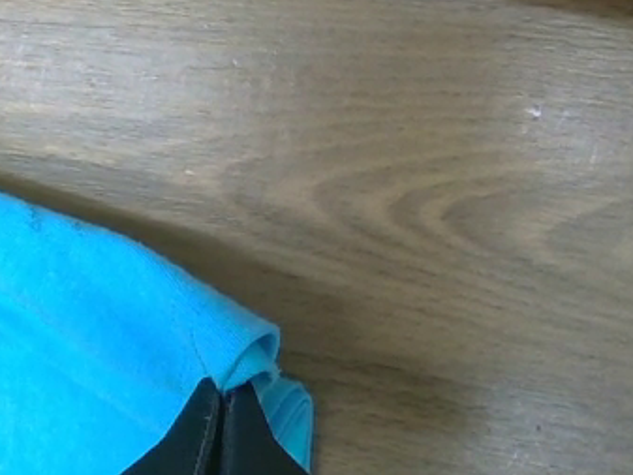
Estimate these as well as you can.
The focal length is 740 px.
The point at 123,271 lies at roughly 16.3 cm from the camera.
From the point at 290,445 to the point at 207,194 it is 6.1 cm.
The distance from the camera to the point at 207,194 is 17.0 cm.
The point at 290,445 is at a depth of 16.8 cm.
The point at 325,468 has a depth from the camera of 17.6 cm.
